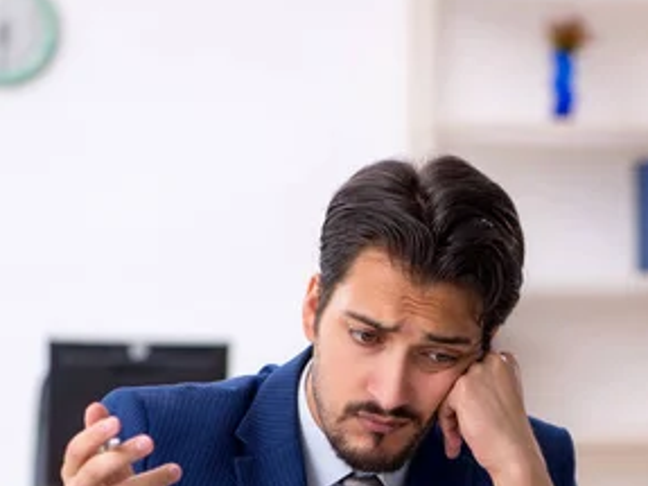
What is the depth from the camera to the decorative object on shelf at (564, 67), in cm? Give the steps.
Edges: (565, 16), (570, 117)
Real size across the view ~ 29.6 cm
Size in pixels = sqrt((570 - 565)**2 + (117 - 16)**2) = 101 px
Focal length ~ 1990 px
Depth = focal length * real size / size in pixels = 1990 * 29.6 / 101 = 583.2 cm
